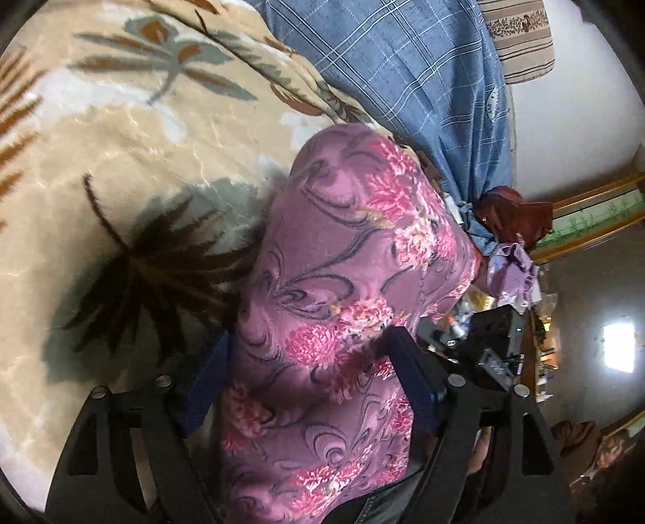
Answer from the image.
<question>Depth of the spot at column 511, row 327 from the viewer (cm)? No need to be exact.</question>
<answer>It's about 20 cm away.</answer>
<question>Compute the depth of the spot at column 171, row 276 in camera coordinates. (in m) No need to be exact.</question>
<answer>Around 0.10 m.</answer>
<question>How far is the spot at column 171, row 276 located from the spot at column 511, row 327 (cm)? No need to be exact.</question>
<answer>About 31 cm.</answer>
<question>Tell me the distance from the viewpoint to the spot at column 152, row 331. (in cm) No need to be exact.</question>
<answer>Close to 9 cm.</answer>
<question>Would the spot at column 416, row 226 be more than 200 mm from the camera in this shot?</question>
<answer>no</answer>
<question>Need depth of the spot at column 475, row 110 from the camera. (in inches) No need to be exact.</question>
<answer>Its depth is about 15 in.</answer>
